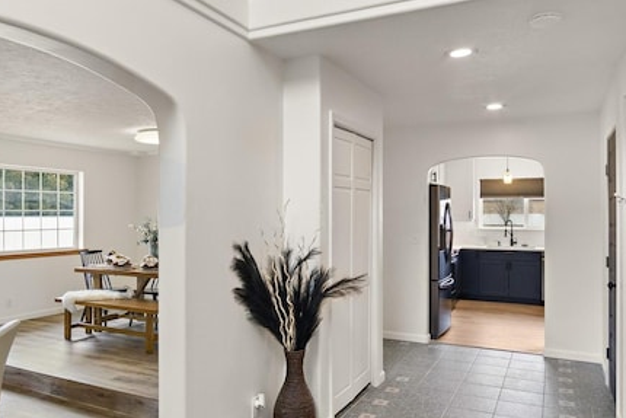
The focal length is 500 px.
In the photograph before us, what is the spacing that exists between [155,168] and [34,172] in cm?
194

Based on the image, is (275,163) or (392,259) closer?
(275,163)

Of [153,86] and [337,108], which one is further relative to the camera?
[337,108]

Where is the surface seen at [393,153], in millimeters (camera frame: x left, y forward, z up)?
(-991, 6255, 683)

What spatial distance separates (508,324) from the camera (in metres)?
7.02

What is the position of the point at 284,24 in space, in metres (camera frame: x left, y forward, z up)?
(0.18, 3.03, 1.12)

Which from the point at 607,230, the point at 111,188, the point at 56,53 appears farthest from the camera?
the point at 111,188

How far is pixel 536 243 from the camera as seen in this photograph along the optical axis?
9.05 meters

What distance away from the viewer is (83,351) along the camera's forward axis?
5036 mm

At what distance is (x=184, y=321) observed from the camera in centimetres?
256

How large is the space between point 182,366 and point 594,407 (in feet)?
10.8

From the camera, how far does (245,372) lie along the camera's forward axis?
10.0 feet

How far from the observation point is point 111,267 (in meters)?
5.94

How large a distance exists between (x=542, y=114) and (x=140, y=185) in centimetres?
631

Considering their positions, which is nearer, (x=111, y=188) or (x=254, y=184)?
(x=254, y=184)

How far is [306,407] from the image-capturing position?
3.10m

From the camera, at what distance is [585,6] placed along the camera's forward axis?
2704 millimetres

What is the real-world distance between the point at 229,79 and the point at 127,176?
6.08 meters

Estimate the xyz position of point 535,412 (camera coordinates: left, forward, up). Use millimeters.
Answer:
(-1683, 3865, -1553)

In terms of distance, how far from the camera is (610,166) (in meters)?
4.23

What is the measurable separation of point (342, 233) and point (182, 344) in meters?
1.67

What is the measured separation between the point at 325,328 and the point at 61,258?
5.40 meters

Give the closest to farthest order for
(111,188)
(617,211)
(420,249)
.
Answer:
(617,211)
(420,249)
(111,188)
